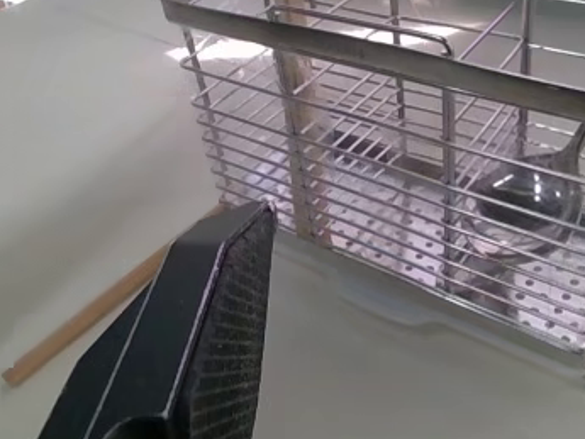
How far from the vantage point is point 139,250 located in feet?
1.239

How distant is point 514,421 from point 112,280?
213 mm

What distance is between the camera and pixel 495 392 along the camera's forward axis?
27.6cm

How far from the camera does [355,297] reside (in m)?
0.326

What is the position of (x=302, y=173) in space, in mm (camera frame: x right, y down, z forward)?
(5, -22, 317)

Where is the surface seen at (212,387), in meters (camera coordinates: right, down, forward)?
(-0.008, 0.017, 0.068)

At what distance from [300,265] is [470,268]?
90 millimetres

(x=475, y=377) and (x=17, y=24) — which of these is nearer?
(x=475, y=377)

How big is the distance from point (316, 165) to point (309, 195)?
24 millimetres

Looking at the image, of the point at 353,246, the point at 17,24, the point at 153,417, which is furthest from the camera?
the point at 17,24

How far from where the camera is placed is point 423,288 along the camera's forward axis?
0.309 m

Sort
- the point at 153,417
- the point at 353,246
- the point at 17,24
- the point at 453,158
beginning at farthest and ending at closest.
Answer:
the point at 17,24
the point at 353,246
the point at 453,158
the point at 153,417

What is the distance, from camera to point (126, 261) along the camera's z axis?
372mm

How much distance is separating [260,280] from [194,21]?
202mm

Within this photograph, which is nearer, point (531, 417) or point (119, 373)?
point (119, 373)

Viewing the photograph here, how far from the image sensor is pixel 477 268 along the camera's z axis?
29.7 centimetres

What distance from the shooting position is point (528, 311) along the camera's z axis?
0.279 meters

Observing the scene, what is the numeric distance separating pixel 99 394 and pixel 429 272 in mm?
241

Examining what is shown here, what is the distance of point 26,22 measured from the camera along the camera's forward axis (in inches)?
25.95

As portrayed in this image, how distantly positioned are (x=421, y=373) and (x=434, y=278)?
48 millimetres

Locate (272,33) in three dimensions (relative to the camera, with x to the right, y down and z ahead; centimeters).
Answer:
(-0.7, -7.0, 24.7)

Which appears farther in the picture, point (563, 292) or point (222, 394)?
point (563, 292)

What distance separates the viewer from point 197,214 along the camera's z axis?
394 mm
